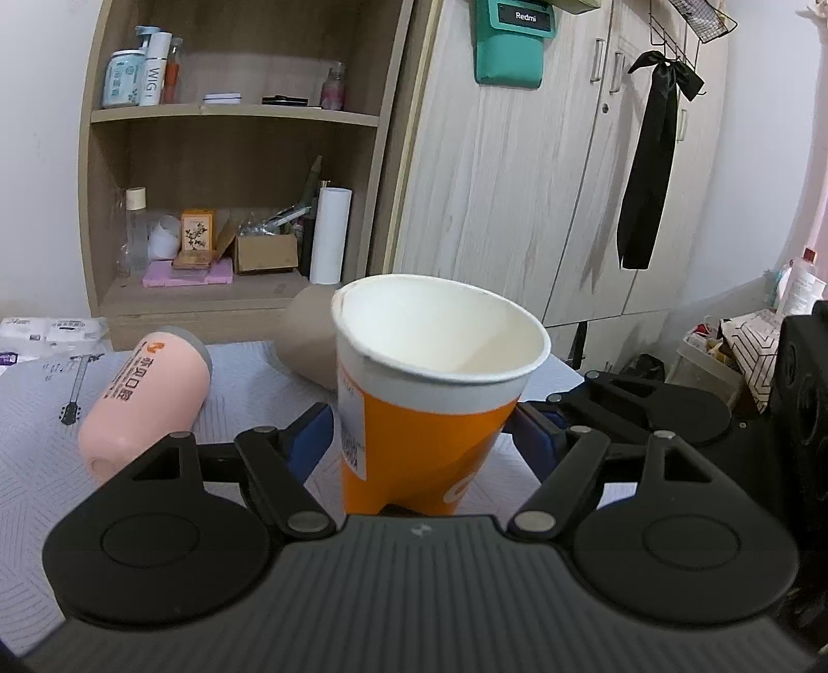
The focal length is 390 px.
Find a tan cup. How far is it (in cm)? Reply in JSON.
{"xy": [310, 341], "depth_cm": 26.9}
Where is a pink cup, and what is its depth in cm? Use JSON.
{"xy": [145, 404], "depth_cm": 16.7}
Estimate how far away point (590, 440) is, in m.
0.09
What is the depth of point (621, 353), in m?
1.14
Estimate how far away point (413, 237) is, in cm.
59.9
